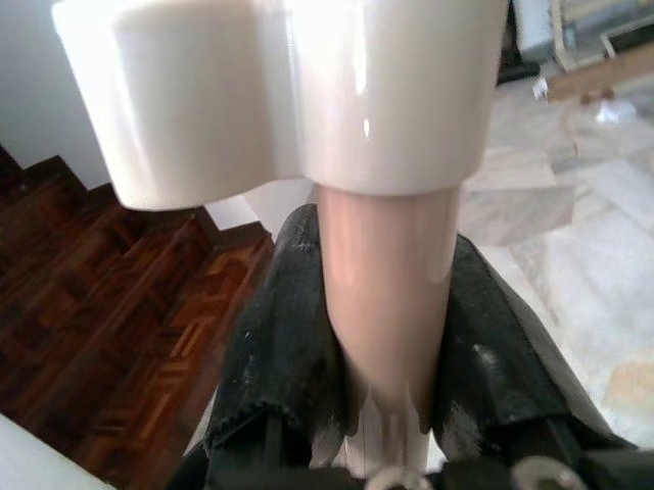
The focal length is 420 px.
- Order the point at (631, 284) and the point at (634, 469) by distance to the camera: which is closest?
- The point at (634, 469).
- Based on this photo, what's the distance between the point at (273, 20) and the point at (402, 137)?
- 3.1 cm.
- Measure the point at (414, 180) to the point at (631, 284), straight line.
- 108.5 cm.
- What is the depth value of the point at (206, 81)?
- 7.6 cm.
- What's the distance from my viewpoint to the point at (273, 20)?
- 7.4 cm.
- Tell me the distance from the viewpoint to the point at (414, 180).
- 7.9 cm.
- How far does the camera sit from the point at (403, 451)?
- 7.1 cm.
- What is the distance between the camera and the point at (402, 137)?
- 7.4 cm.
